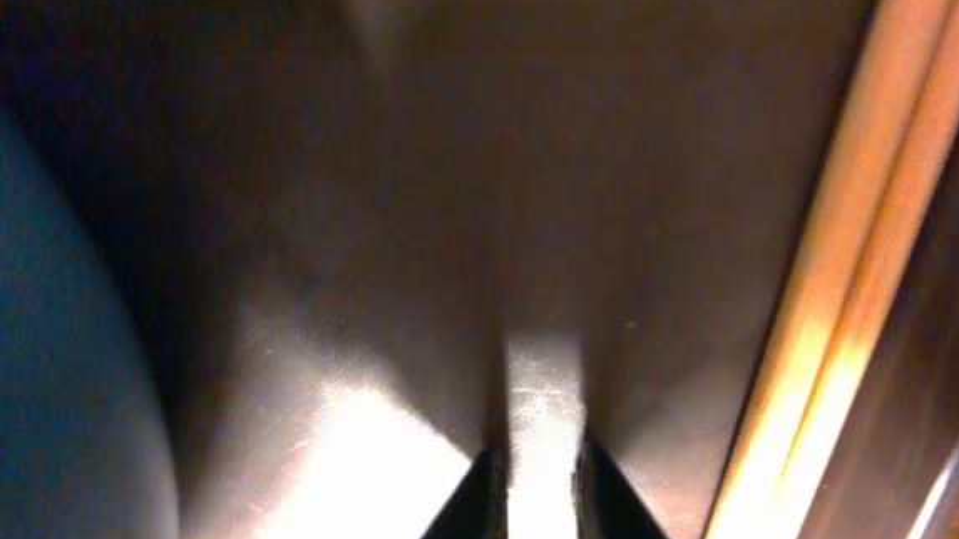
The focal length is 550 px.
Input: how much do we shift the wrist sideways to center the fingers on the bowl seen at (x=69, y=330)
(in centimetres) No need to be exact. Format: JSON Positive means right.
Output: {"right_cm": -6}
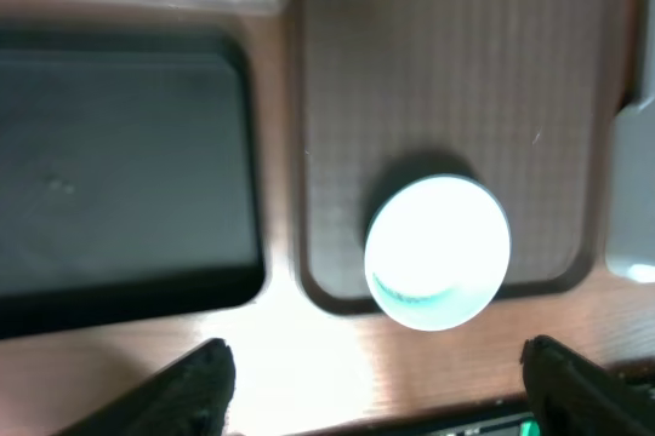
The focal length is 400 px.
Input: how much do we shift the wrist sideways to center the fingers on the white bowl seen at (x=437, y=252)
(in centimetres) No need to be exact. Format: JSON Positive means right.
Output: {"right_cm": 5}
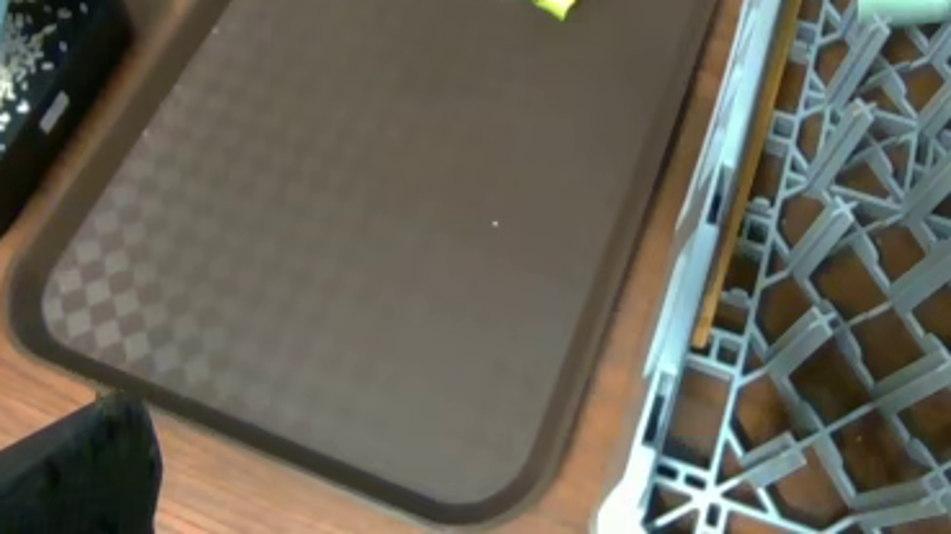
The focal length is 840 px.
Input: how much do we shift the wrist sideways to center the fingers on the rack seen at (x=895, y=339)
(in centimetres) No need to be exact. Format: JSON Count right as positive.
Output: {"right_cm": 17}
